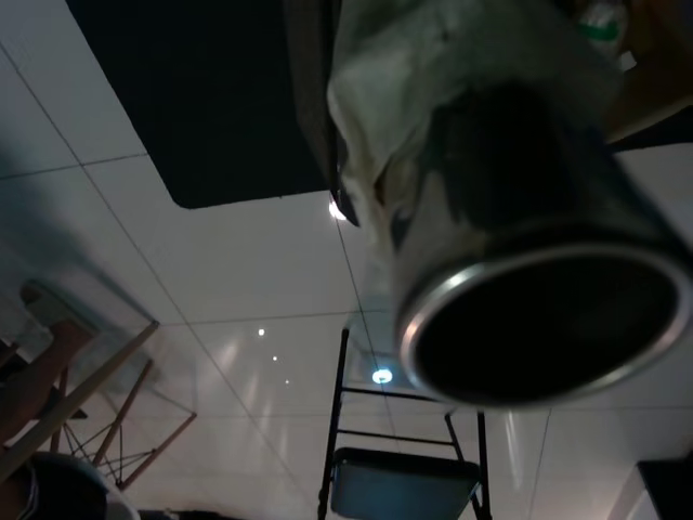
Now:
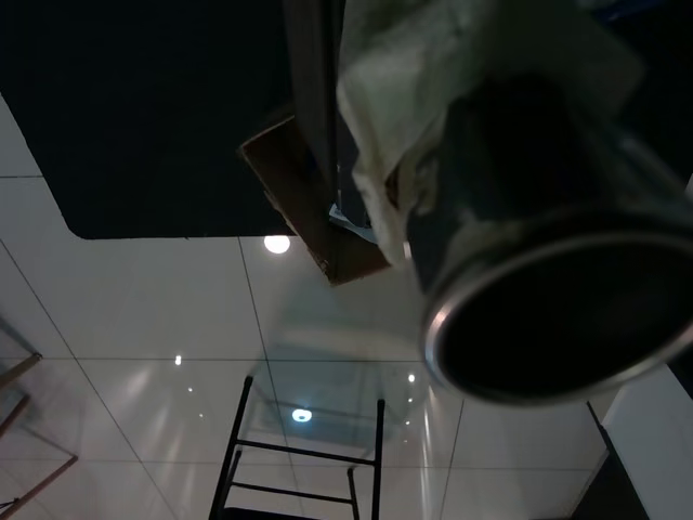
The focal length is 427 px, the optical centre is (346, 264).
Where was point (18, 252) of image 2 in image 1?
[133, 229]
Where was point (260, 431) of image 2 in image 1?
[358, 382]
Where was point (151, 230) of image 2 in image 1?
[246, 193]
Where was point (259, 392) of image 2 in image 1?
[355, 344]
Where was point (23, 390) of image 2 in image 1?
[147, 355]
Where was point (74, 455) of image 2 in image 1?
[193, 413]
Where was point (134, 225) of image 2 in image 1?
[231, 191]
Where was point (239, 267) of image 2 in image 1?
[330, 221]
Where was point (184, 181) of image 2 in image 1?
[275, 141]
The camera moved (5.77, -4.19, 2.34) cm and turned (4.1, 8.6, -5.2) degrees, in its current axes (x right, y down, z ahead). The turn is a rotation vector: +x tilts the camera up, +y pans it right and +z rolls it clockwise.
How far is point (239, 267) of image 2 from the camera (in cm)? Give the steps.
In image 1: (330, 221)
Lens distortion: small
Without the rotation = (330, 221) rotated by (-4.1, -8.6, 5.2) degrees = (268, 247)
Parallax in x = 268 - 239 = 29 px
Pixels from centre = 268 - 346 = -78 px
Depth = (focal length * move right - pixels from centre * move ahead) / parallax = (427 * 5.77 - (-78) * 2.34) / 29 = (2463.79 - (-182.52)) / 29 = 2646.31 / 29 = 91.3 cm
